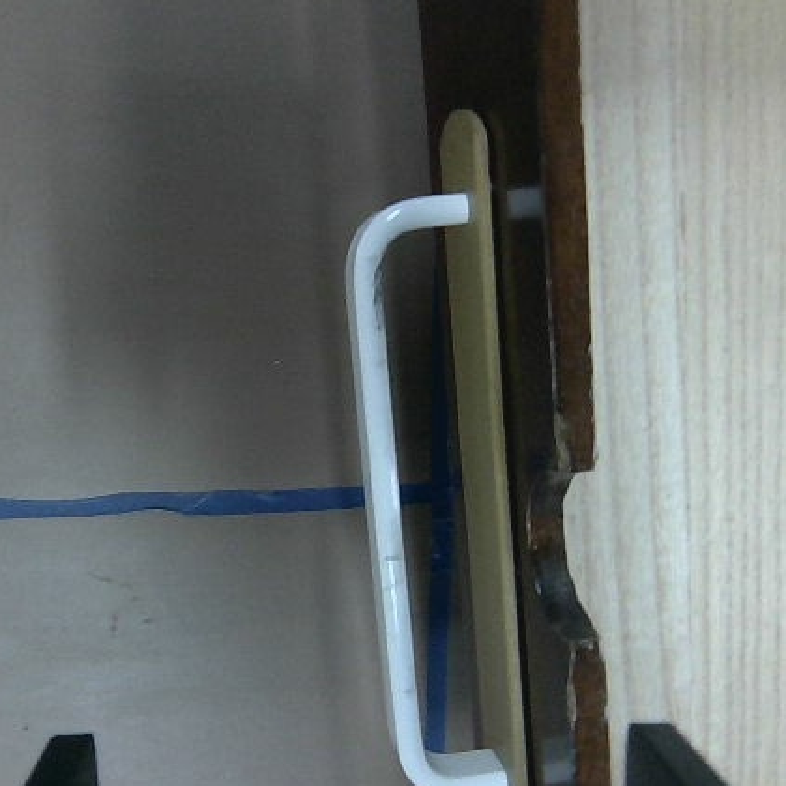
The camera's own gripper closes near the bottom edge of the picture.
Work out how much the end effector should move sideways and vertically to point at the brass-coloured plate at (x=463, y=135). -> right: 37mm; up: 133mm
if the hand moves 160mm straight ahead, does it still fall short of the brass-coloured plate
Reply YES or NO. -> NO
